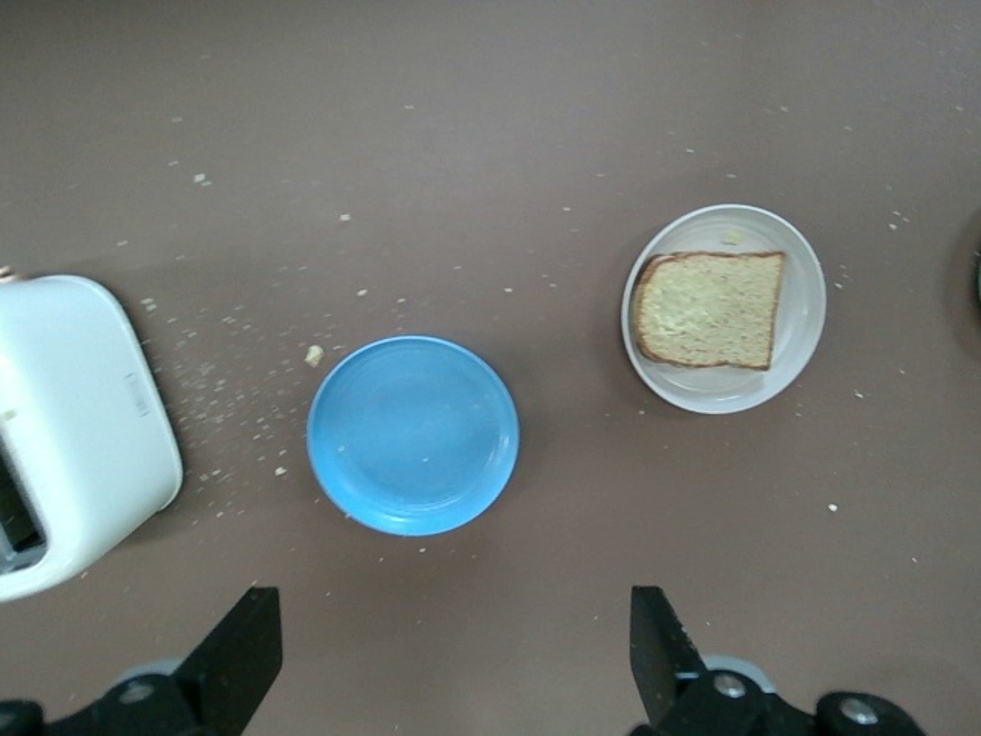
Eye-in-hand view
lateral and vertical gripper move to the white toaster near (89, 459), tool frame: Left by 0.293 metres and down by 0.025 metres.
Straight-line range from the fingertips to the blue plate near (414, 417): 0.420 metres.
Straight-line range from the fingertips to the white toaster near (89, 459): 0.401 metres.
